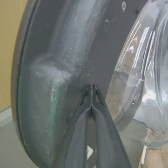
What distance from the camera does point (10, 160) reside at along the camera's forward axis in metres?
0.610

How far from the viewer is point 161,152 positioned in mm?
433

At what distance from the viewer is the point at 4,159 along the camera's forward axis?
61.4 centimetres

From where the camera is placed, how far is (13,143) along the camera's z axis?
0.685 metres

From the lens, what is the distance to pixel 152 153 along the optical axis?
445 millimetres
